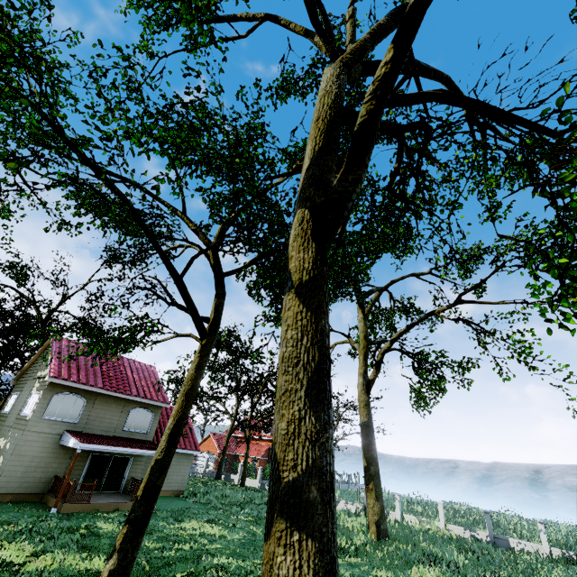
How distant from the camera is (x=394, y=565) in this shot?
42.4ft

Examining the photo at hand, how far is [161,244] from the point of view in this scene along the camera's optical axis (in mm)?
21438

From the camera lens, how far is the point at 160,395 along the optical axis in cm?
2330

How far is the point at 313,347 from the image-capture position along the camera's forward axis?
405 centimetres

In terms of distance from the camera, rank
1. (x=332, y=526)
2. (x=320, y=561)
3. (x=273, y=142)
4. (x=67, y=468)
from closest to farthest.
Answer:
(x=320, y=561)
(x=332, y=526)
(x=273, y=142)
(x=67, y=468)

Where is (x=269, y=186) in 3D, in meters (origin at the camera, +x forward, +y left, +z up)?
(9.45, 0.64, 3.35)

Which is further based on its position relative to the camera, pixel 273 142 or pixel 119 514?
pixel 119 514

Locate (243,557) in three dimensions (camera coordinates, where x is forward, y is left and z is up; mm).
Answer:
(12125, 1876, -11310)

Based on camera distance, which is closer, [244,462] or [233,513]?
[233,513]

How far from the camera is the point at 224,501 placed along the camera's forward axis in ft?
75.1

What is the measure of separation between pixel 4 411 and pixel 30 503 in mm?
8543

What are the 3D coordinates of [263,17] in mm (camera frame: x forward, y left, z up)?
(12219, 1050, 11474)

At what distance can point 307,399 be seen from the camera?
3764mm

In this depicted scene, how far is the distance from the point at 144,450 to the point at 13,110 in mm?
21641

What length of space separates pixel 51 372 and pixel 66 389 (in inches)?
55.5

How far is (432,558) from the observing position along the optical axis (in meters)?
14.7

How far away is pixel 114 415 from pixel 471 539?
89.1 ft

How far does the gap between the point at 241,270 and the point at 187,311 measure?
3.31 metres

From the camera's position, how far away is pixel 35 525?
1268 centimetres

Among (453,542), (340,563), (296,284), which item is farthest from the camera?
(453,542)

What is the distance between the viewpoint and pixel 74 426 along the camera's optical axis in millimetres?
18438

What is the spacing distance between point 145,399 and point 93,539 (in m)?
10.4

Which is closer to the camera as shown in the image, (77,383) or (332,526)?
(332,526)
